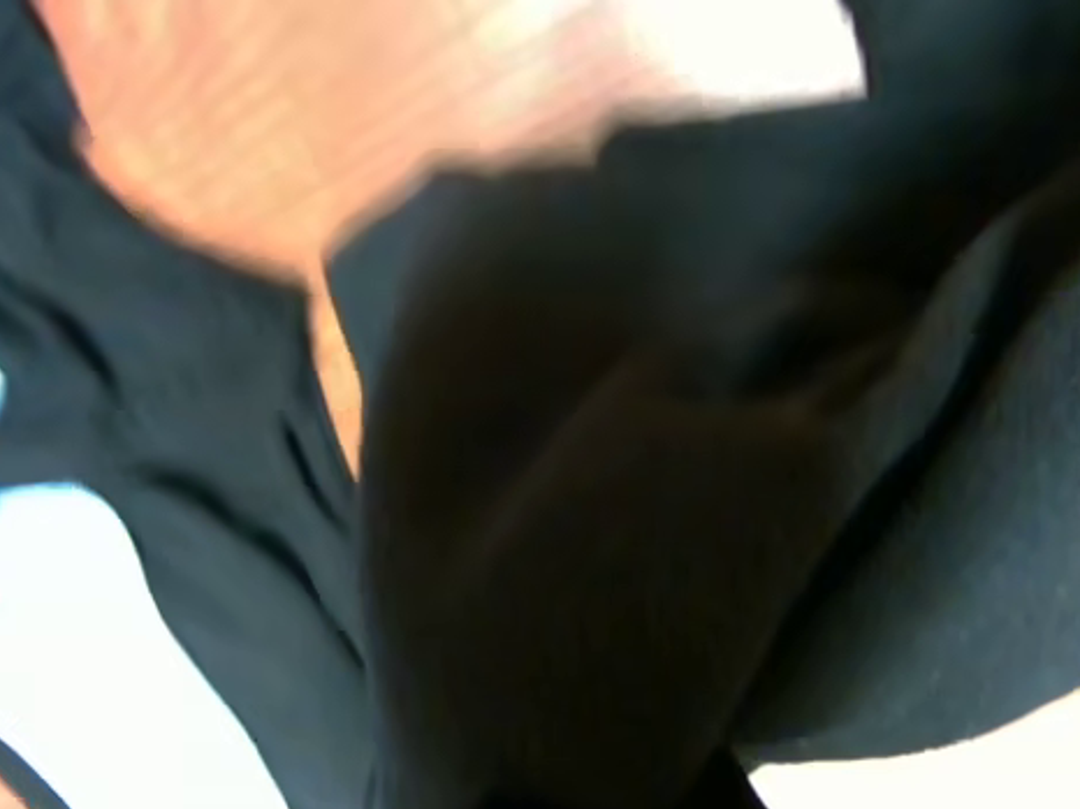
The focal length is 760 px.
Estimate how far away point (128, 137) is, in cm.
27.9
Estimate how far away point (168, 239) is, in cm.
29.0
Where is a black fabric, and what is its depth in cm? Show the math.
Pixel: (147, 346)
Edge pixels: (73, 478), (284, 287)
Size in pixels = √((284 − 73)² + (478 − 287)²) = 285 px
Physical size ≈ 11.7 cm
Distance = focal length × physical size ÷ size in pixels = 760 × 11.7 ÷ 285 = 31.2 cm
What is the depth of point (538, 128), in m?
0.27
